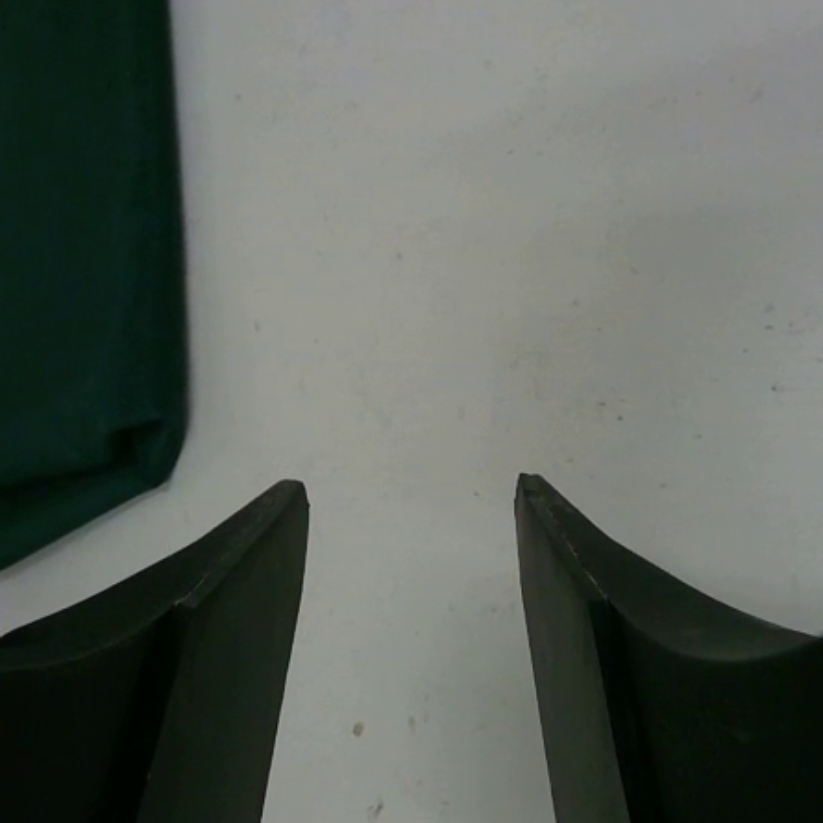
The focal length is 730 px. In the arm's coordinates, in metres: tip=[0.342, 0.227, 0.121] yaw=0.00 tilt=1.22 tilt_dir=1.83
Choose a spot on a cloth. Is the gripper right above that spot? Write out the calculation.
Cloth: pixel (45, 267)
Where the gripper would land: (599, 526)
Error right in the image ≈ -0.295 m
Error up in the image ≈ 0.155 m
Image right, in the arm's axes = (cos(yaw), sin(yaw)) = (cos(0.00), sin(0.00)) = (1.000, 0.000)
Image up, in the arm's axes = (-sin(yaw), cos(yaw)) = (0.000, 1.000)
Move = error right × image right + error up × image up = -0.295 × (1.000, 0.000) + 0.155 × (0.000, 1.000) = (-0.295, 0.155) m
New position = tip + move = (0.342, 0.227) + (-0.295, 0.155) = (0.047, 0.382) m
Length of the move = √((-0.295)² + 0.155²) = 0.333 m
Lined up (within 0.02 m)? 0.333 ≥ 0.02, so no
